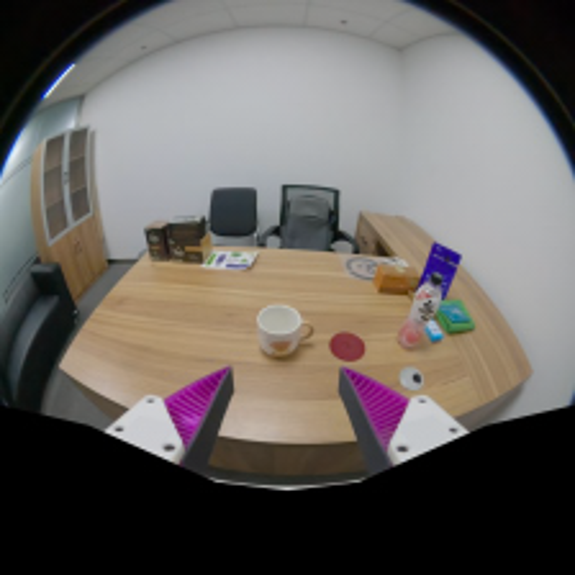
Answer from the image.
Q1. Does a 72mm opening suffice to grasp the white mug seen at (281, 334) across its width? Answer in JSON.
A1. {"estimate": false}

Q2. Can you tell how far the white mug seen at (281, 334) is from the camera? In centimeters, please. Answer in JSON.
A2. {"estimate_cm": 42.9}

